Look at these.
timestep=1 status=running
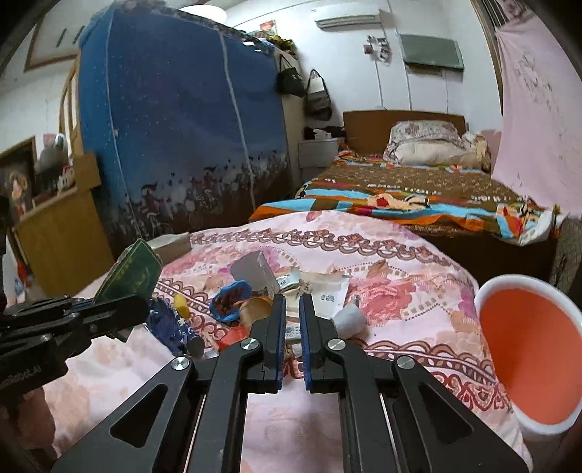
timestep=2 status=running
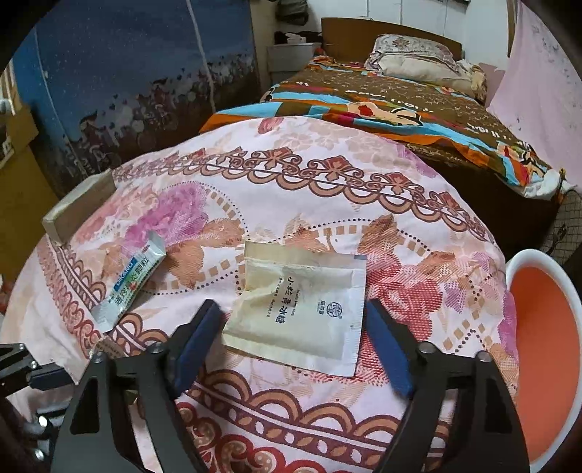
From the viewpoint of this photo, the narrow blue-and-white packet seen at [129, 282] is 0.117 m away.
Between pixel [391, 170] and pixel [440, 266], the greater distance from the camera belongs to pixel [391, 170].
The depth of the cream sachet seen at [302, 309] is 0.104 m.
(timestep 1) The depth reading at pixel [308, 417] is 0.097 m.
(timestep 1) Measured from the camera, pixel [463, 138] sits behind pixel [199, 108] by 0.529 m.
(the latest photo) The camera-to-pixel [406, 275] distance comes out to 0.110 m.
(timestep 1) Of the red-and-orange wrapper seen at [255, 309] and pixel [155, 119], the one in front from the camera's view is the red-and-orange wrapper seen at [255, 309].
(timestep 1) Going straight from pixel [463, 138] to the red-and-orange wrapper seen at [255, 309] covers 2.349 m.
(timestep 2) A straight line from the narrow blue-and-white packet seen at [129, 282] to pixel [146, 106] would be 0.904 m long.
